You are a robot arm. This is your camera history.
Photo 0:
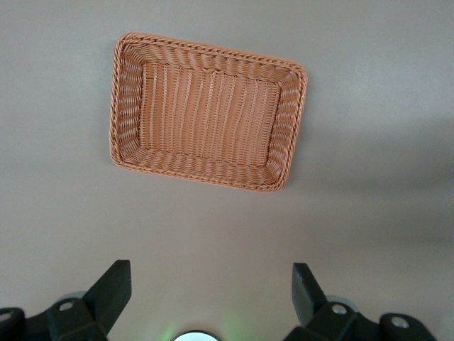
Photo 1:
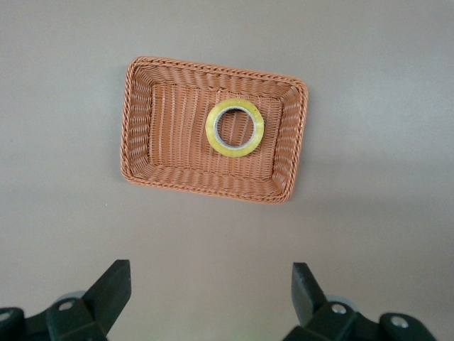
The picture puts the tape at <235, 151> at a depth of 22.1 inches.
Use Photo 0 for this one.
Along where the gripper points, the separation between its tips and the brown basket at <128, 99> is 14.6 inches.
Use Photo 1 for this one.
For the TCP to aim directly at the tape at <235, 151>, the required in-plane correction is 0.9 inches right and 2.8 inches up.
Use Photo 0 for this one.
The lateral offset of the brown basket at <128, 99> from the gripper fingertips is 7.2 inches left.
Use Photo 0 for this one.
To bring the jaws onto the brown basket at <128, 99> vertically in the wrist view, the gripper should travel 6.7 inches up.
